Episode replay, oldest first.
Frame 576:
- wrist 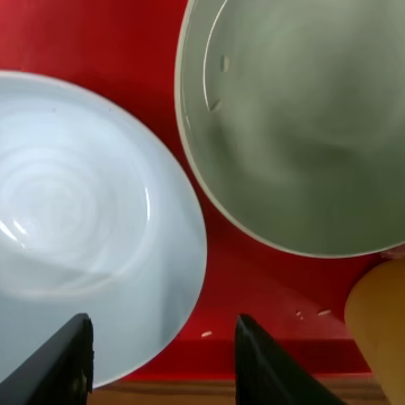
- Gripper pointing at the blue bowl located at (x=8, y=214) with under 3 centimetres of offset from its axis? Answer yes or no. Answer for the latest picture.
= no
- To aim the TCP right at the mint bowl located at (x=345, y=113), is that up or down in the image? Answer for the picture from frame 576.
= up
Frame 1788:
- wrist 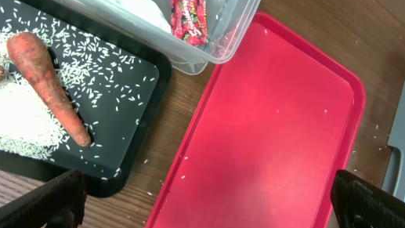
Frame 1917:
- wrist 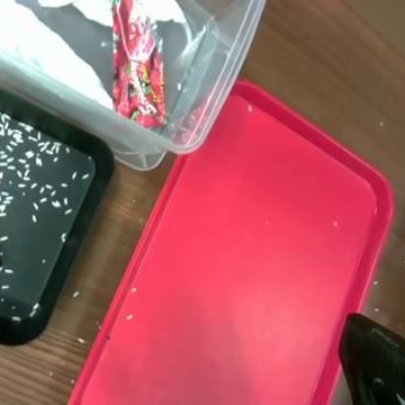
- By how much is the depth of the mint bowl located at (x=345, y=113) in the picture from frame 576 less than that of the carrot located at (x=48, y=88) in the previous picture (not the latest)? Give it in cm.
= 13.0
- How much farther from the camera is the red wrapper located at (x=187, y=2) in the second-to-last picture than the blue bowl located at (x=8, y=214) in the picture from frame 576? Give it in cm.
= 19.5
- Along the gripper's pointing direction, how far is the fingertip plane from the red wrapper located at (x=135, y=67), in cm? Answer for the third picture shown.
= 30.1
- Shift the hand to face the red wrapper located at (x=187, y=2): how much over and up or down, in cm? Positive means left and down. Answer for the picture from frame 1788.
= [3.3, -3.0]
